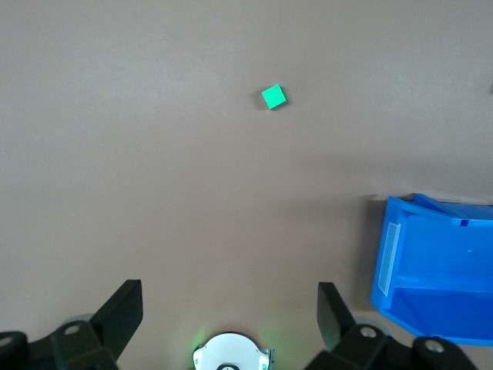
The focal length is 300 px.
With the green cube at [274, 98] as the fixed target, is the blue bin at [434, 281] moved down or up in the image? up
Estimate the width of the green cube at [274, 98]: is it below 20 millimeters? no
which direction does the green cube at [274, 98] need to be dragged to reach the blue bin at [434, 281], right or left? right
